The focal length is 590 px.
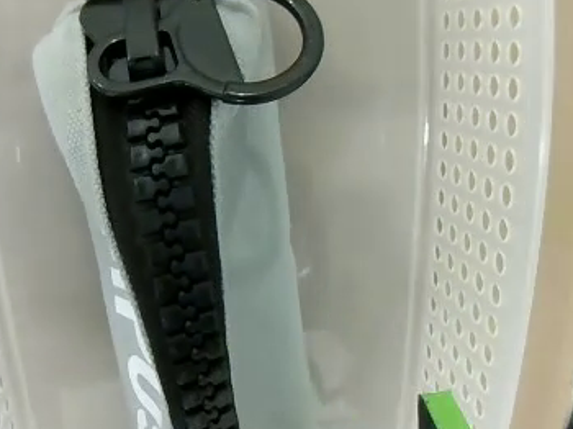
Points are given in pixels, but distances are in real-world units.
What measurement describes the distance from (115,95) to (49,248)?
0.117 m

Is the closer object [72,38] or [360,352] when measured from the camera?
[72,38]

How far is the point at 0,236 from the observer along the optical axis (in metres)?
0.228

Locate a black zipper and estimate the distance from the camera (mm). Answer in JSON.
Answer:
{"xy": [169, 287], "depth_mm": 142}

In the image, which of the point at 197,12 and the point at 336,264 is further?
the point at 336,264

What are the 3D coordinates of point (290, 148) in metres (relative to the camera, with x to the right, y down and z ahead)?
(0.002, -0.027, 0.237)

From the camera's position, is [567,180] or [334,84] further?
[567,180]

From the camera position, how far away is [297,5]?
15.0 cm

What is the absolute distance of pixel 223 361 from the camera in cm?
15.2

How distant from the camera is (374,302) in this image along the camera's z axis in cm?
26.2

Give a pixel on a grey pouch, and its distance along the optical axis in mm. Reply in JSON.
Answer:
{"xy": [256, 270], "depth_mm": 181}

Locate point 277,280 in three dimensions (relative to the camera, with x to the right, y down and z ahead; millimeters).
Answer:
(-3, 21, 189)

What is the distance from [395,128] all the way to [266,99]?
0.371 feet

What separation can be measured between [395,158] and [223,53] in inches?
4.75

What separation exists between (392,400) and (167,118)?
19.5 centimetres

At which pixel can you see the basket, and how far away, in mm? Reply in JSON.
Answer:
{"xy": [483, 187], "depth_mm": 210}

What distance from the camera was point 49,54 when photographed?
0.150m

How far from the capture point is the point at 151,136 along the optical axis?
0.140 m

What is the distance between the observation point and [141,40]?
0.139 metres

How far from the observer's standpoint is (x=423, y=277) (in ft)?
0.852
